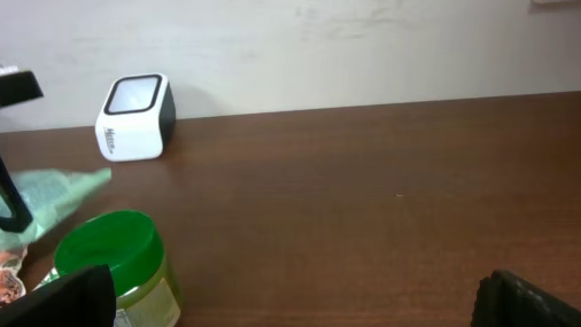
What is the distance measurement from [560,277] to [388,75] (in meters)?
0.387

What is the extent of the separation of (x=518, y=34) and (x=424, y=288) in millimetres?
468

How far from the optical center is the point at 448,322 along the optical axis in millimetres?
272

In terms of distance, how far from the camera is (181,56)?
593 mm

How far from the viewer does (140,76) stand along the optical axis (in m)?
0.574

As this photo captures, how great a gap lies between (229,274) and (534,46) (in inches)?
22.50

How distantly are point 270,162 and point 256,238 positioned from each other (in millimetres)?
146

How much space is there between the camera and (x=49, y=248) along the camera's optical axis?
0.386m

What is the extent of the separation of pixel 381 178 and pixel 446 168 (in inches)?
3.16

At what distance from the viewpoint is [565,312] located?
7.2 centimetres

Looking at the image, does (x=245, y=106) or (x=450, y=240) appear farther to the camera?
(x=245, y=106)

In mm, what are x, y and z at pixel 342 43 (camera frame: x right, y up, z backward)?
(82, 188, -576)

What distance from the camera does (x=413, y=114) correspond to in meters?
0.580

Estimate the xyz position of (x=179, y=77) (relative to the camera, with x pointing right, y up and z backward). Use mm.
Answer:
(-183, 143, -611)

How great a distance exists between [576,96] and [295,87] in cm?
44.8

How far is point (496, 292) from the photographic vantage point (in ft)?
0.305

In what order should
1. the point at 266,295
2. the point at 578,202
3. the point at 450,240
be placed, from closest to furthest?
the point at 266,295 → the point at 450,240 → the point at 578,202

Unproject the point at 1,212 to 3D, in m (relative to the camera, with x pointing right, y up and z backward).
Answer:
(-0.239, -0.041, -0.306)

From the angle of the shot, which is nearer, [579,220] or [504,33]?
[579,220]

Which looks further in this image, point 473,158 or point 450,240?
point 473,158

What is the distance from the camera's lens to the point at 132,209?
432 mm

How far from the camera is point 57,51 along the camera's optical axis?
593 millimetres

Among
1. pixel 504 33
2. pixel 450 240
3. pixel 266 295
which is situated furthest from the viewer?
pixel 504 33
